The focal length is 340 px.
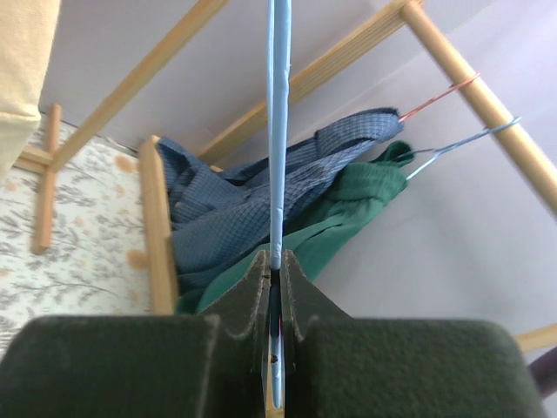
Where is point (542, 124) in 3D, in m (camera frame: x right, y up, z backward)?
(0.424, 0.141, -0.543)

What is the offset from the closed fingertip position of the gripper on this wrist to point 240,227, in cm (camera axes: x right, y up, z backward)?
(-4.8, 0.0, -29.5)

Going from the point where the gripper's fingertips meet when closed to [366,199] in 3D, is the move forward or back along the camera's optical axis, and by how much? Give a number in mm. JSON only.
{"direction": "forward", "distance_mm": 213}

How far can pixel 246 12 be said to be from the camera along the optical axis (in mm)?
540

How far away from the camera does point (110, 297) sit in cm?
50.5

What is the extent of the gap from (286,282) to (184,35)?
368 mm

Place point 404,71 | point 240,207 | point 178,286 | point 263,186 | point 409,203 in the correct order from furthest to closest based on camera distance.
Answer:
point 404,71 → point 409,203 → point 178,286 → point 263,186 → point 240,207

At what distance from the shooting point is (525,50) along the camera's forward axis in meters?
0.587

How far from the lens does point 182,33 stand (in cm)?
37.7

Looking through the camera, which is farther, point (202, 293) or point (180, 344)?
point (202, 293)

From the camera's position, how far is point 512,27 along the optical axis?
0.610m

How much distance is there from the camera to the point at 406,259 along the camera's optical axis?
0.612 metres

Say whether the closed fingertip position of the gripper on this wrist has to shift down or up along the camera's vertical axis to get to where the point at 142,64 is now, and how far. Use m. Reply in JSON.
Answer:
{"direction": "up", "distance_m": 0.196}

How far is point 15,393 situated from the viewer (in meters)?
0.030

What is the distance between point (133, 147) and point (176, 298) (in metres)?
0.352

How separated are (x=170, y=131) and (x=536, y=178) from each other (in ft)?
2.059

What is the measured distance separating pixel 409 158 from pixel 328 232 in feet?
1.104

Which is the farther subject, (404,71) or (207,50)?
(404,71)

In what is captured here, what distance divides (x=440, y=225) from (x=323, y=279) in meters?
0.244

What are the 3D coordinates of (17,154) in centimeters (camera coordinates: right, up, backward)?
(-11.6, 2.6, -15.0)

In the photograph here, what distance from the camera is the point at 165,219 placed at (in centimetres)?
60.6

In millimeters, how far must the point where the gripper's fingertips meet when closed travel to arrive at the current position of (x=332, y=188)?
288

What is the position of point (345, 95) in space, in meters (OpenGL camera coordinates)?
(0.145, 0.254, -0.738)

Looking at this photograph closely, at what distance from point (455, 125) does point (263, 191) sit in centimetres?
38.8

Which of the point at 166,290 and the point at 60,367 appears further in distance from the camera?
the point at 166,290

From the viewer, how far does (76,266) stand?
48.4cm

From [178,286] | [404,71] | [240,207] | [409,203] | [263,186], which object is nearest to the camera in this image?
[240,207]
